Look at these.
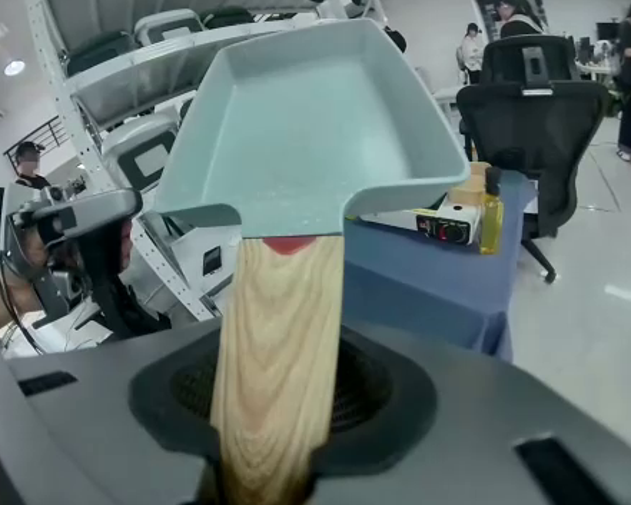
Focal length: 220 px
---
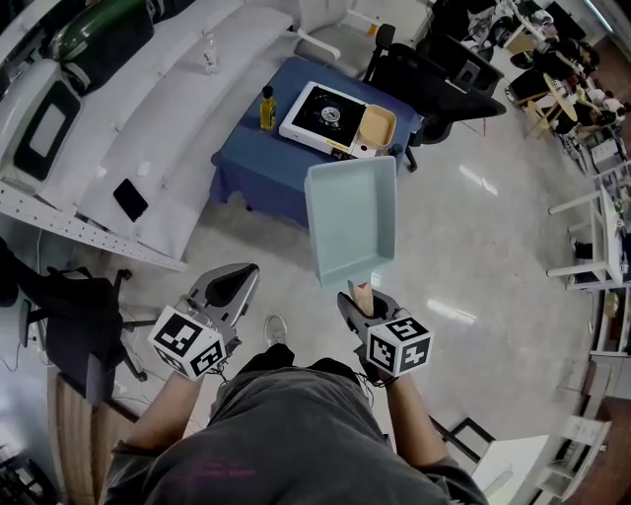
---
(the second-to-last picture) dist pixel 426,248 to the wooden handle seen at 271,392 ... 56.9 centimetres
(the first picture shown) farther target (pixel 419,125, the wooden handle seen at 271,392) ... Pixel 419,125
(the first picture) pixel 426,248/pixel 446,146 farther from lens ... Pixel 426,248
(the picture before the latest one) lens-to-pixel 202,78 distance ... 84.2 centimetres
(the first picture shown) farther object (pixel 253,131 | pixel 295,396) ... Pixel 253,131
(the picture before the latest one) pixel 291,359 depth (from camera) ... 7.7 centimetres
